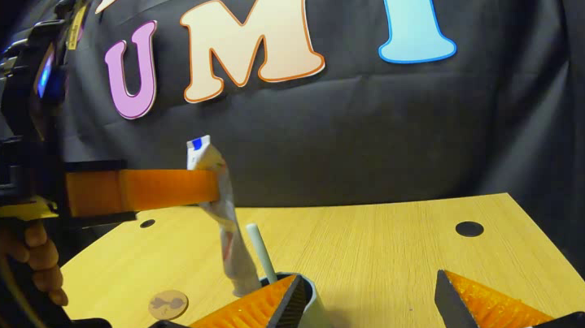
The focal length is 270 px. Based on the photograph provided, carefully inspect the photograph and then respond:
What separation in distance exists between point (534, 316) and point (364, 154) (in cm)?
52.8

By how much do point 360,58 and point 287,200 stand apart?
42.4 cm

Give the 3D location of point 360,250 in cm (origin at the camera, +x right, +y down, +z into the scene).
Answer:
(11.3, 17.3, 42.3)

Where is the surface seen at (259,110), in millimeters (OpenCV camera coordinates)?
(-81, -141, 601)

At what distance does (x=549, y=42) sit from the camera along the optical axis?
323mm

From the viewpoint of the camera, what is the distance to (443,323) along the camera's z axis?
219 millimetres

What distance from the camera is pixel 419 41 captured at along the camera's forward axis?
44.4cm

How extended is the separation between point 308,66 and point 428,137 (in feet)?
1.05

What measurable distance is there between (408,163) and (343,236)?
0.787 feet

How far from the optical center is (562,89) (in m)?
0.35

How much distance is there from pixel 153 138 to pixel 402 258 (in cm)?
69.0

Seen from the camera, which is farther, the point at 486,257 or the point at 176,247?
the point at 176,247

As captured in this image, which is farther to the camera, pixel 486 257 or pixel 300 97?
pixel 300 97

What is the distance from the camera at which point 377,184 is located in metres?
0.58

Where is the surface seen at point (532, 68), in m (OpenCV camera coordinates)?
(0.523, -0.266, 0.368)

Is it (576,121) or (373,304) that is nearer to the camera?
(373,304)

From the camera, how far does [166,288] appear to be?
1.297 ft

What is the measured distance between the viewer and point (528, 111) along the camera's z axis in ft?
1.34

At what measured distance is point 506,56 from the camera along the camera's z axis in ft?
1.26

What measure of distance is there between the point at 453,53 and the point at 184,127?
677mm

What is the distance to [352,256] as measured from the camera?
16.22 inches
